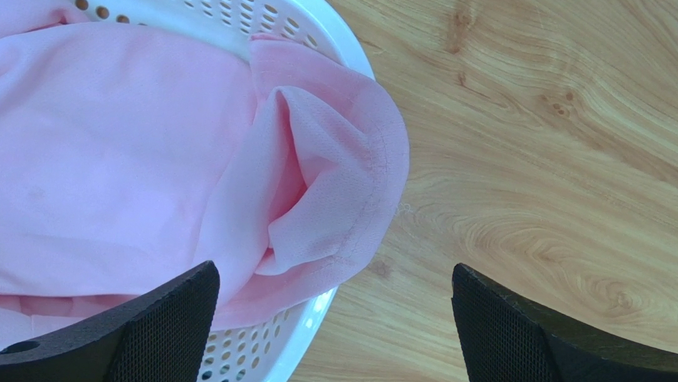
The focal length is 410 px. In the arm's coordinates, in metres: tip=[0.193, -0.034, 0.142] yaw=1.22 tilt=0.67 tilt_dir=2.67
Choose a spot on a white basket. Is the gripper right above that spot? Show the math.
White basket: at (254, 354)
Spot straight below the gripper: (329, 251)
Error right in the image: about -0.041 m
Error up in the image: about -0.076 m
Image right, in the arm's axes = (cos(yaw), sin(yaw)) = (cos(1.22), sin(1.22)) = (0.344, 0.939)
Image up, in the arm's axes = (-sin(yaw), cos(yaw)) = (-0.939, 0.344)
Move = error right * image right + error up * image up = -0.041 * (0.344, 0.939) + (-0.076) * (-0.939, 0.344) = (0.057, -0.065) m
New position = tip + move = (0.193, -0.034) + (0.057, -0.065) = (0.250, -0.099) m
Distance to move = sqrt(0.057^2 + (-0.065)^2) = 0.086 m
Lined up (within 0.02 m)? 0.086 >= 0.02, so no
